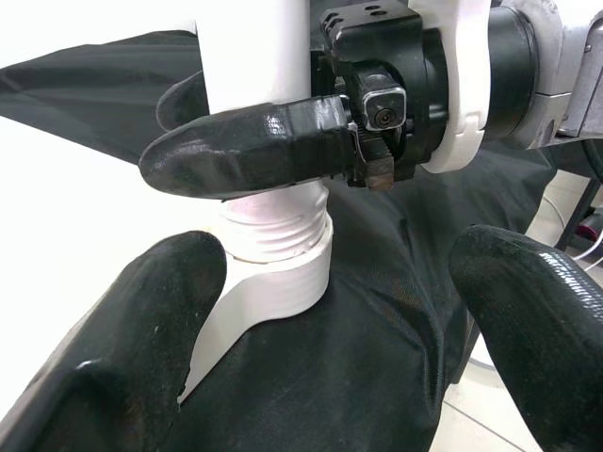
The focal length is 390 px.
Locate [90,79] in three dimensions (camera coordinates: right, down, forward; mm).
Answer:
(-222, -152, 390)

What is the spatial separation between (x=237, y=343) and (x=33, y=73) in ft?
1.340

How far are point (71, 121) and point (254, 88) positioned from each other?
294 millimetres

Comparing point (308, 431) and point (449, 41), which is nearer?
point (449, 41)

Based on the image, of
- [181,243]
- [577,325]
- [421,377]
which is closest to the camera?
[577,325]

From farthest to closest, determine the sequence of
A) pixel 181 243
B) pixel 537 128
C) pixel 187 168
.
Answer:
pixel 537 128 → pixel 187 168 → pixel 181 243

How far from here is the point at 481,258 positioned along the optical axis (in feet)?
0.281

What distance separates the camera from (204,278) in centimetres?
8.7

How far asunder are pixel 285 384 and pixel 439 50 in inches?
5.09

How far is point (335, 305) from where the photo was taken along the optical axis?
17.8 cm

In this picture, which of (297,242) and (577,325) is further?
(297,242)

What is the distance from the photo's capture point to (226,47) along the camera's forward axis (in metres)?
0.110

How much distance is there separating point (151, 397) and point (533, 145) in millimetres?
139

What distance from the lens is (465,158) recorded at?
4.90 inches

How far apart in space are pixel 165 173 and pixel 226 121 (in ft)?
0.076

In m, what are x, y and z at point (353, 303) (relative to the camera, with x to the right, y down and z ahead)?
(0.023, 0.036, 0.178)

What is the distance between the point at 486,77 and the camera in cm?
10.9

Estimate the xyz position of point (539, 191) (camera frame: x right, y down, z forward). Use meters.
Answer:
(0.167, -0.024, 0.269)

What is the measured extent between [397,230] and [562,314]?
0.151 m

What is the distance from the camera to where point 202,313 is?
3.42 inches

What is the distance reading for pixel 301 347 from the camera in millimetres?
163

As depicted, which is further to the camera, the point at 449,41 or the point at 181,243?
the point at 449,41

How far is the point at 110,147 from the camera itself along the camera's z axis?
293 mm
